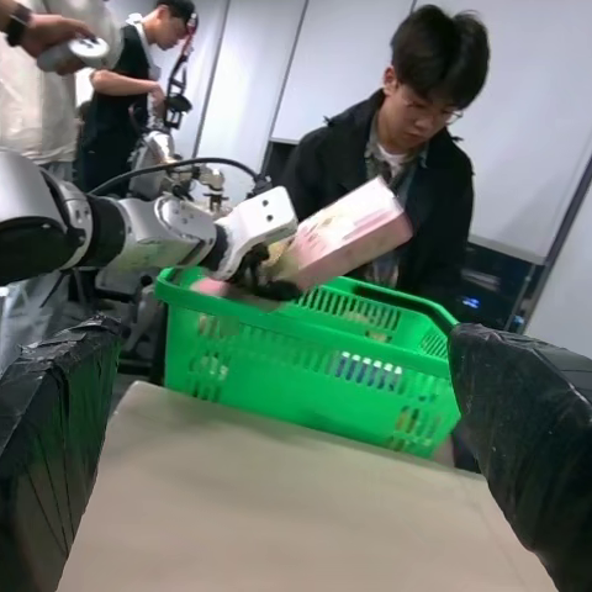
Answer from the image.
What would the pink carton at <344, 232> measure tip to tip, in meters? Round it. 0.15 meters
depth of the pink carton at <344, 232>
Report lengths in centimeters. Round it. 48 centimeters
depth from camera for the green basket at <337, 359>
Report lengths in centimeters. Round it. 54 centimeters
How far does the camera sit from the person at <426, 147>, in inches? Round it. 36 inches
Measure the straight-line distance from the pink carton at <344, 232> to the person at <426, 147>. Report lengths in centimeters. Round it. 56 centimeters
